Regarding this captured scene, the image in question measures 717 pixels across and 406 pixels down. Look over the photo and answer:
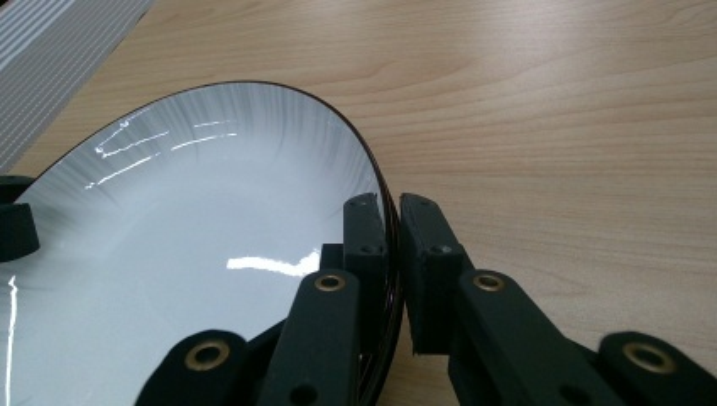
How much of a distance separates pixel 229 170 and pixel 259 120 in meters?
0.028

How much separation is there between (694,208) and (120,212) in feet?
0.800

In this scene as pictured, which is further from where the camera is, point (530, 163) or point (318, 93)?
point (318, 93)

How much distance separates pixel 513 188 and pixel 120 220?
18.3 cm

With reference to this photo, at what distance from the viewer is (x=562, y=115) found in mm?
173

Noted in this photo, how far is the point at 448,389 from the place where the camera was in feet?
0.406

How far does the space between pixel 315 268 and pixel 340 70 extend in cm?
15.0

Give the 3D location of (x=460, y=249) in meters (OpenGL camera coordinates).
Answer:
(0.021, -0.010, -0.075)

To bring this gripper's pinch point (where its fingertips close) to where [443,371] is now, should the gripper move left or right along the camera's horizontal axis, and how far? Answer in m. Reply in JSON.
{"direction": "right", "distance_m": 0.021}

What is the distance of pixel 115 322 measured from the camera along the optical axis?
15.1cm

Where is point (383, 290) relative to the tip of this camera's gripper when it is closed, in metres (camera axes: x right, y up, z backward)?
(-0.004, -0.011, 0.039)

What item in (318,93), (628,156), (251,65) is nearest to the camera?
(628,156)

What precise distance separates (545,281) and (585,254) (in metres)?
0.019

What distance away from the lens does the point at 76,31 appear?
15.48 inches

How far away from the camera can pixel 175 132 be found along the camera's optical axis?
0.584ft

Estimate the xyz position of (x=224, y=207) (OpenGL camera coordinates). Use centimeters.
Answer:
(-6.1, -0.2, -16.7)

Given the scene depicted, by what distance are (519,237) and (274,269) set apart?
0.098 m

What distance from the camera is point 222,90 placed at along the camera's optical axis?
16.9 cm

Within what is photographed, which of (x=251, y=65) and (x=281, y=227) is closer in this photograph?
(x=281, y=227)

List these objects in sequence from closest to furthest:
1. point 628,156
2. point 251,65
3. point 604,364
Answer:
point 604,364 → point 628,156 → point 251,65

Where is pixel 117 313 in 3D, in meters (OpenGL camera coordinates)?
(-0.101, -0.047, -0.154)

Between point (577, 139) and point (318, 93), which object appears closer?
point (577, 139)

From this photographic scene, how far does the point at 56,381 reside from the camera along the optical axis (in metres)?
0.137

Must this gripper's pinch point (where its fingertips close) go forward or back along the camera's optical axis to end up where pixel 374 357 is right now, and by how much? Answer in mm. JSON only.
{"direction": "back", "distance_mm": 36}

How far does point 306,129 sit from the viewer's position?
0.148m

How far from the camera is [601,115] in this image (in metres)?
0.168

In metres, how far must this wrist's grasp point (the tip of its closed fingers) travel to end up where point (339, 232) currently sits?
0.027
